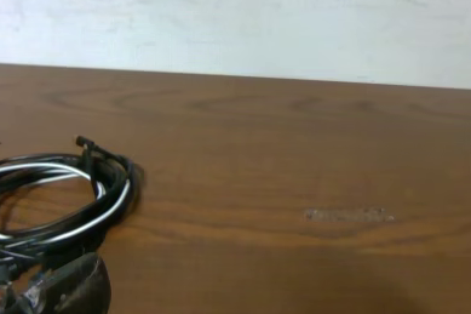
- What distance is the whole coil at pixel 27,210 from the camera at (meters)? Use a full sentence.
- From the lens, the whole coil at pixel 27,210 is about 0.344 meters away.
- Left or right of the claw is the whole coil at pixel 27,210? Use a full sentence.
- Horizontally, the whole coil at pixel 27,210 is offset from the gripper to the left.
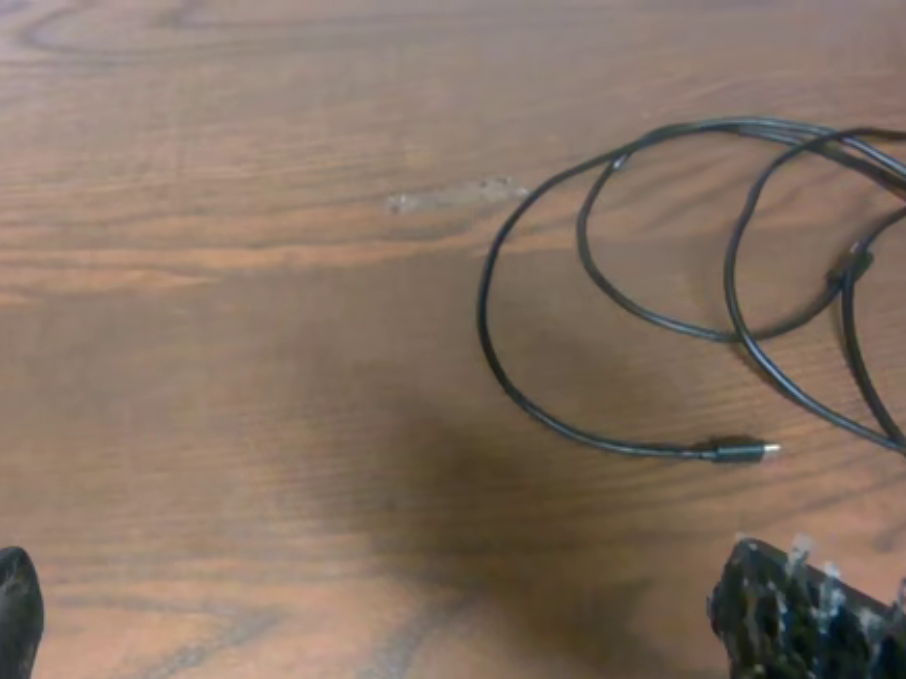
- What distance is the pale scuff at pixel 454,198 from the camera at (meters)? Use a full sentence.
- From the lens, the pale scuff at pixel 454,198 is about 0.395 meters away.
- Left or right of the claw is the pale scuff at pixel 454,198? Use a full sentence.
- Horizontally, the pale scuff at pixel 454,198 is offset from the gripper to the right.
